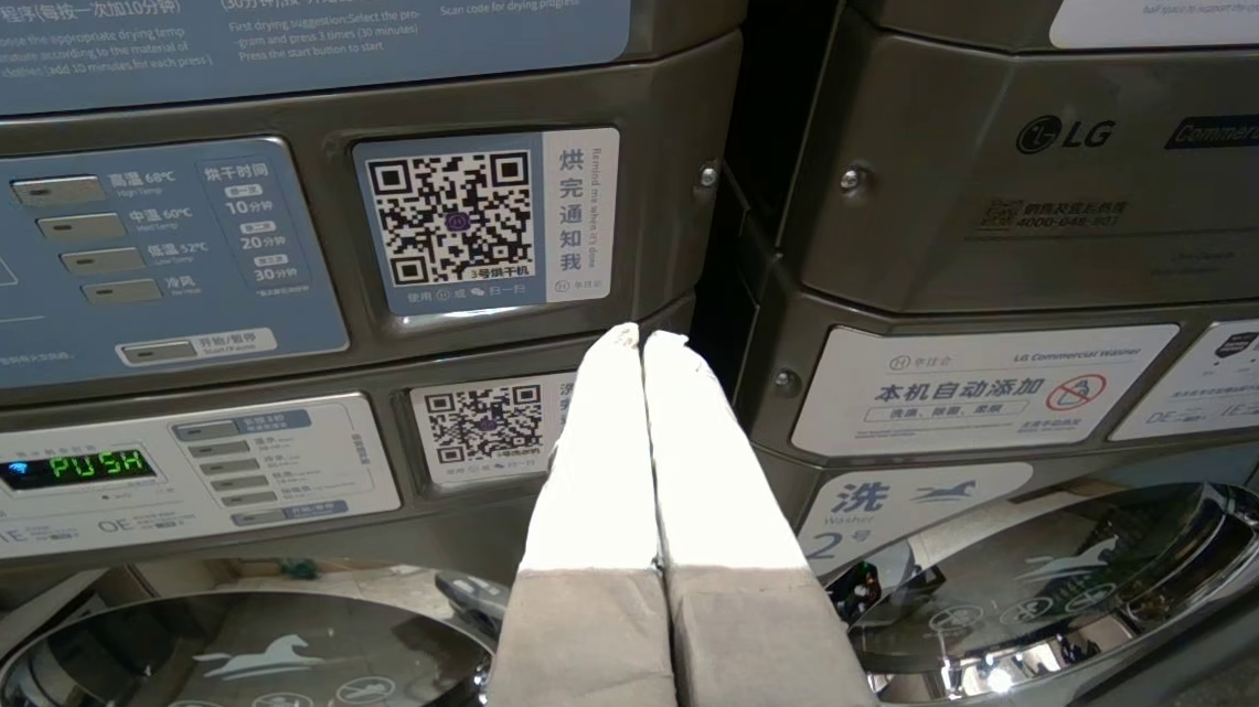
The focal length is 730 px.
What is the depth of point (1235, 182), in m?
0.316
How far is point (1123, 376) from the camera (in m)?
0.421
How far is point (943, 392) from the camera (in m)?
0.419
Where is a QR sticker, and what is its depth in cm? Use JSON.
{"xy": [454, 200], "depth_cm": 28.6}
